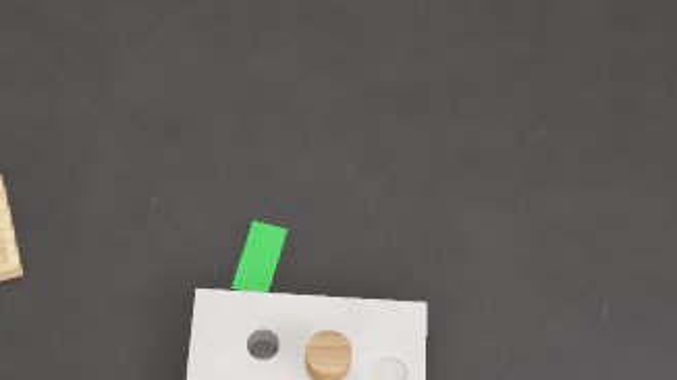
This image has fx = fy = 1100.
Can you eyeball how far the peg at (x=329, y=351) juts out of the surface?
0.03 m
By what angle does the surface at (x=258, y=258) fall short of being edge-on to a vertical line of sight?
90°
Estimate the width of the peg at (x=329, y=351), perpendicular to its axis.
0.04 m
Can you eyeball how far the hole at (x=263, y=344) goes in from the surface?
0.03 m
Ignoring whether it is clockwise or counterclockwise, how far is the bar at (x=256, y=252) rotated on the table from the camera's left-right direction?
76°
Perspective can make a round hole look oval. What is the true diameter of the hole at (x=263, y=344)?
0.03 m
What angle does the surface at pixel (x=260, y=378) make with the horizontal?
0°
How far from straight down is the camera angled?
28°
